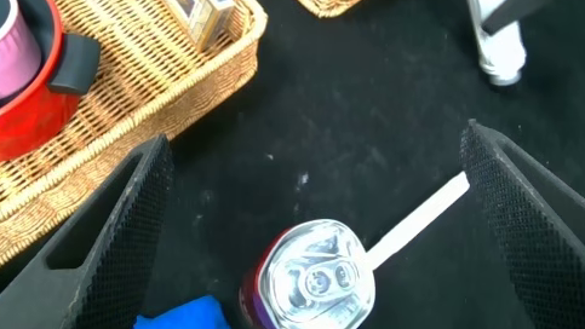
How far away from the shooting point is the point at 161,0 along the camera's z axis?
373mm

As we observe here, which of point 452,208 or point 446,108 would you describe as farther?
point 446,108

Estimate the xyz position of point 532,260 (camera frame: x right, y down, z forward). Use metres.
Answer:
(0.055, 0.022, 0.090)

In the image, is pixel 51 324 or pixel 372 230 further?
pixel 372 230

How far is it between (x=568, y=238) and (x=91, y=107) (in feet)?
1.109

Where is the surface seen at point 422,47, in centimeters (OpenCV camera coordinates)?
(14.0, -12.6, 42.1)

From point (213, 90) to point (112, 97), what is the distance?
9.0 cm

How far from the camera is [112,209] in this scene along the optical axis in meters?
0.088

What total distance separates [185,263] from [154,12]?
236mm

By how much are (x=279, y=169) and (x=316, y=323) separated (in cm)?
19.0

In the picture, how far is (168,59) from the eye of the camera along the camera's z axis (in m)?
0.353

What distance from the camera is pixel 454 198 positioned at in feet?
1.167

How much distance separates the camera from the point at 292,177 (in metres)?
0.345

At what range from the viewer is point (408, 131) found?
0.382 metres

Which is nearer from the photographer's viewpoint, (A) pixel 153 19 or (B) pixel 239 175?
(B) pixel 239 175

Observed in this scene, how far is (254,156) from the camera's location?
0.344 metres

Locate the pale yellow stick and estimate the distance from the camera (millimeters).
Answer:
[419, 223], 342 millimeters

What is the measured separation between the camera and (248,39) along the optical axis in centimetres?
30.3

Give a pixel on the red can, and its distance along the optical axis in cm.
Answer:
[316, 283], 17.1 cm
